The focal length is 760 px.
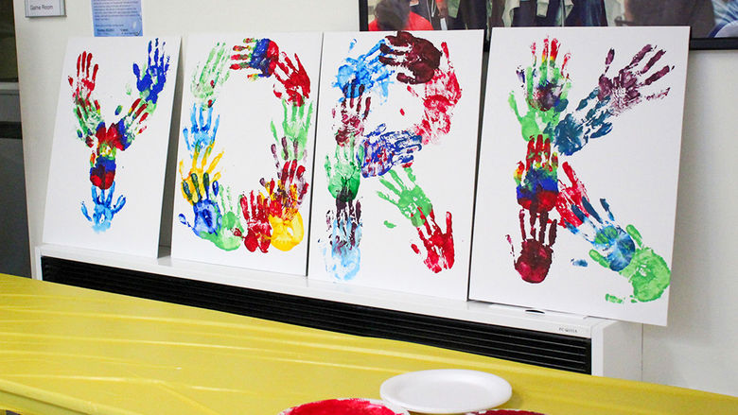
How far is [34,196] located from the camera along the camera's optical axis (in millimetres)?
4051

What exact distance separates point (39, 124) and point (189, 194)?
125 cm

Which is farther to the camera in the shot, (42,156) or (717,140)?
(42,156)

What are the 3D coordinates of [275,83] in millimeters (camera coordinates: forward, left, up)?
(3064, 378, 503)

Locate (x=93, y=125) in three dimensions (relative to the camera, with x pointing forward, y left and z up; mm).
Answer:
(3566, 1302, 389)

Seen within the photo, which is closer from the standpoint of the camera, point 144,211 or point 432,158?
point 432,158

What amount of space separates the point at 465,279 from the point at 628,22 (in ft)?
3.28

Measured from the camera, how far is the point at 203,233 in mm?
3232

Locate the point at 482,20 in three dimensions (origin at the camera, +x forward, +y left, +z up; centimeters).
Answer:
(268, -40, 66)

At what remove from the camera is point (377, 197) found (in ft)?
9.11

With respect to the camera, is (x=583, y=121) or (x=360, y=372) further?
(x=583, y=121)

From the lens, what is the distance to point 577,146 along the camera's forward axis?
243 cm

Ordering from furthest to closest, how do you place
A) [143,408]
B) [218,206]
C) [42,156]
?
[42,156] > [218,206] > [143,408]

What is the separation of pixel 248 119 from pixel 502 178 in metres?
1.14

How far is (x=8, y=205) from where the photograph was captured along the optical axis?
4219 millimetres

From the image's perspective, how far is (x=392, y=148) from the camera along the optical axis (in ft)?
9.05

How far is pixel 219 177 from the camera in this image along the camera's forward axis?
3.18m

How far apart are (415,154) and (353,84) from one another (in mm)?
389

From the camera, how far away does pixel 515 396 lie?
150cm

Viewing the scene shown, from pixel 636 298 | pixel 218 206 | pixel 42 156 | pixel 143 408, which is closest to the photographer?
pixel 143 408

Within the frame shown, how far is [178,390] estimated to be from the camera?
162 cm

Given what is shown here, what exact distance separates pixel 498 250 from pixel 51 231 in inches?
89.1

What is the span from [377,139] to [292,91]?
1.51 ft
